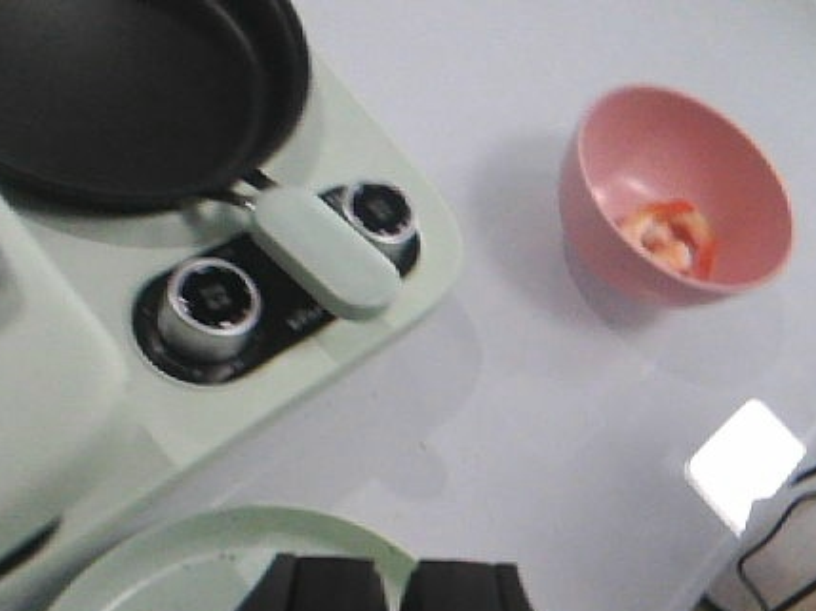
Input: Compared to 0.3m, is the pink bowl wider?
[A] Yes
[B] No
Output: [B]
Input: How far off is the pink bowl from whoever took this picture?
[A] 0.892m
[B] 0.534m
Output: [B]
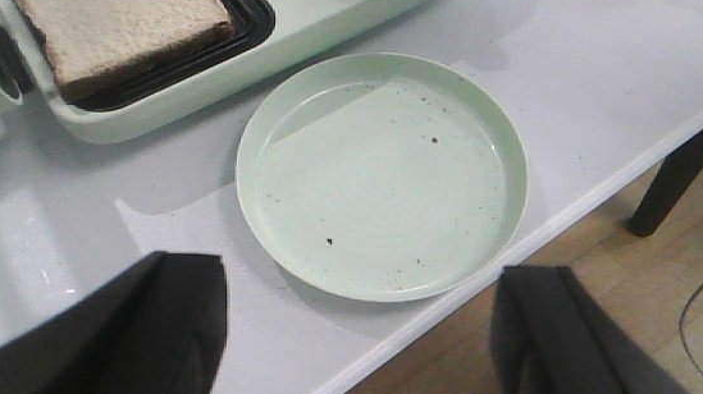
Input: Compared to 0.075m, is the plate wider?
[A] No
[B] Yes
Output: [B]
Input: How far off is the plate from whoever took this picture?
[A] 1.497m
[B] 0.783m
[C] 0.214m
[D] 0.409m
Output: [D]
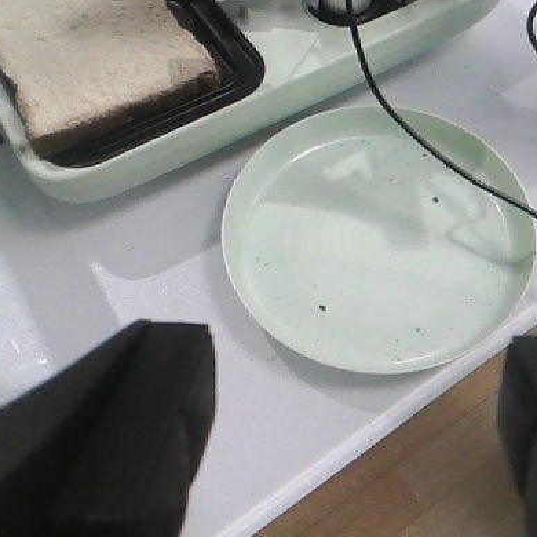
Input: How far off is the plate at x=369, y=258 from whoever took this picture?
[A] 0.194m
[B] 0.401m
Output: [B]
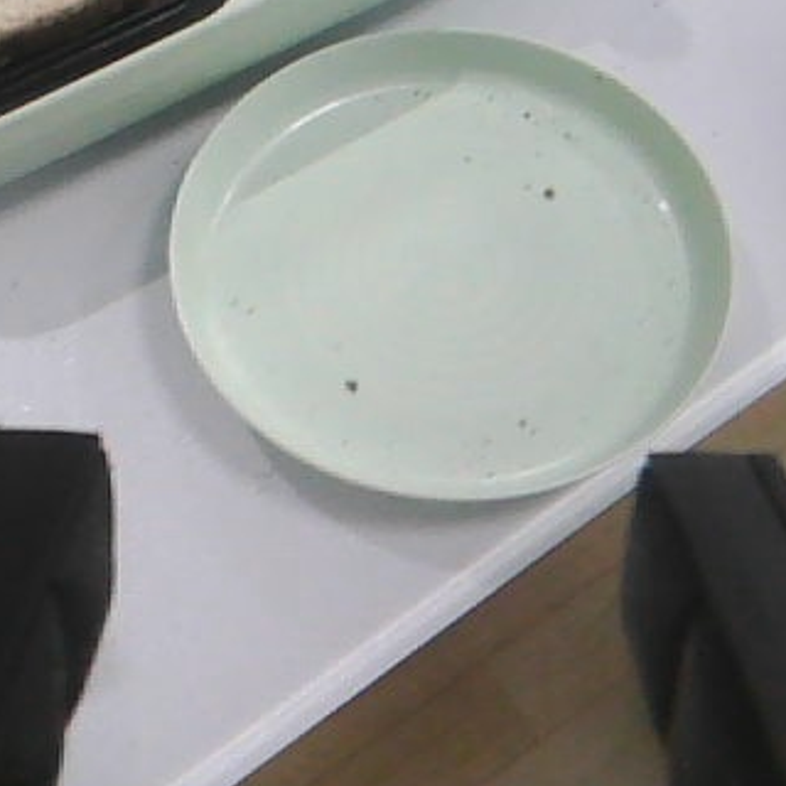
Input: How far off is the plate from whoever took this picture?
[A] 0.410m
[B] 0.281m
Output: [A]
